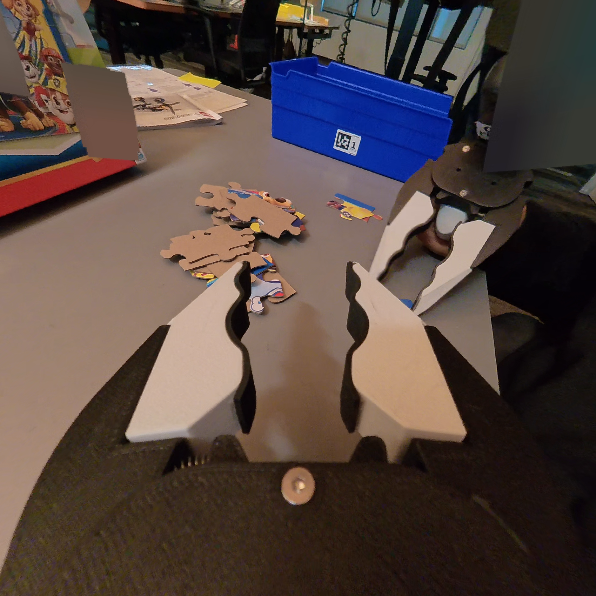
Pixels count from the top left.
**How far is the point at (23,18) from me, looking through this camera?
A) 0.469 m
B) 0.222 m**
B)

**Which of the point at (387,115) and the point at (12,254) is at the front, depth-wise?
A) the point at (387,115)
B) the point at (12,254)**
B)

**Report the point-to-point distance between the point at (12,254) and the point at (23,18).
A) 0.358 m
B) 0.186 m**
B)

**Say the depth of the point at (277,296).
A) 0.235 m
B) 0.137 m
C) 0.080 m**
A)

**Let me check the distance from the point at (283,431) to the point at (358,308).
A) 0.050 m
B) 0.104 m**
B)

**What depth would a depth sensor at the camera report for the point at (358,308)?
A) 0.036 m
B) 0.062 m
C) 0.021 m
D) 0.105 m**
D)

